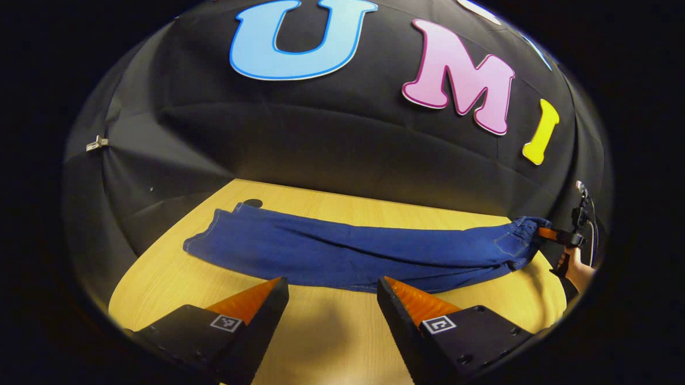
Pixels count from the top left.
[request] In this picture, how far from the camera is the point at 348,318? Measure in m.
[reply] Looks like 0.209 meters.
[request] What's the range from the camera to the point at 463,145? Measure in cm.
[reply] 38.3 centimeters, roughly.
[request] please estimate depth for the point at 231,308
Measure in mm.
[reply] Close to 78 millimeters.
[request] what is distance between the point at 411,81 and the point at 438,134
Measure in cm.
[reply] Roughly 15.3 centimeters.
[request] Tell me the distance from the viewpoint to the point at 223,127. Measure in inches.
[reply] Around 15.5 inches.
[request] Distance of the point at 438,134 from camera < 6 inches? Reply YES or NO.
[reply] NO
